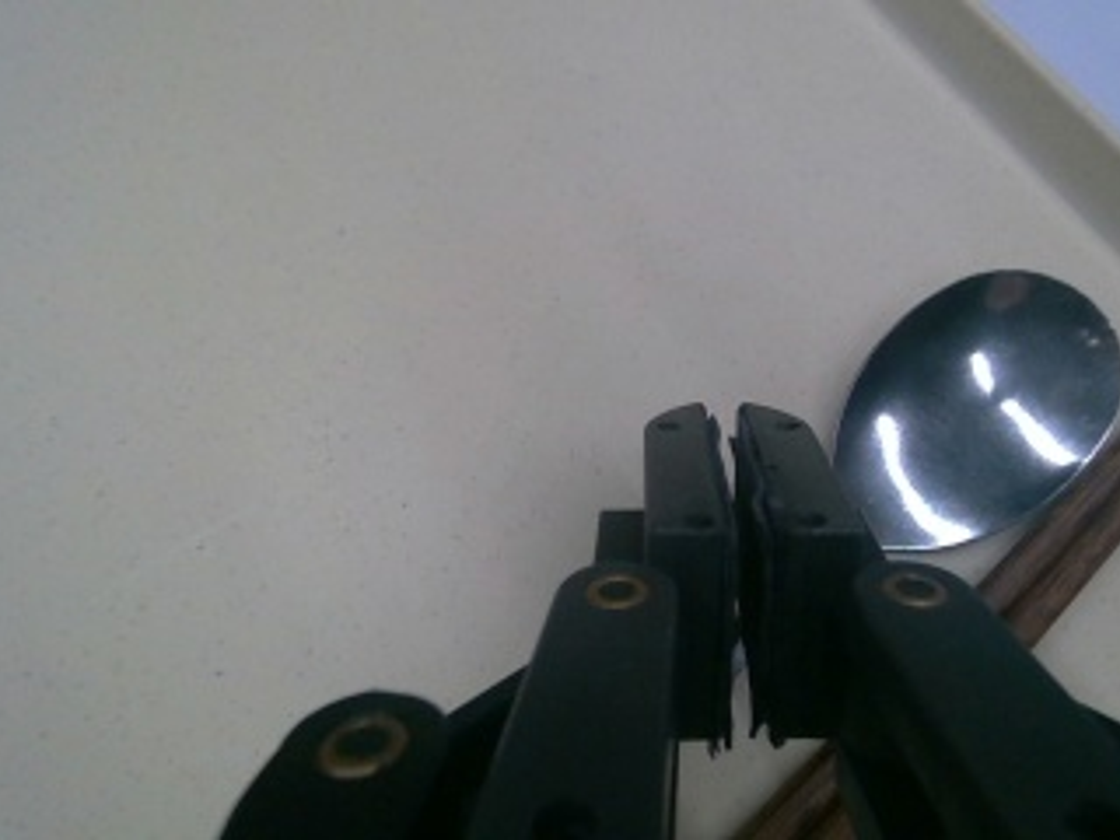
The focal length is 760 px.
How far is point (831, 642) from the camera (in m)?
0.074
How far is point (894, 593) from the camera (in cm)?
6.9
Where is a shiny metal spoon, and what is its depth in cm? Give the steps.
Position in the image: (981, 411)
Opposite edges: (893, 328), (1056, 491)
Span in pixels = sqrt((1056 - 893)^2 + (491 - 328)^2) = 231 px
Actual span: about 3.5 cm
Depth = focal length * actual span / span in pixels = 760 * 3.5 / 231 = 11.5 cm
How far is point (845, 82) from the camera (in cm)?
15.8
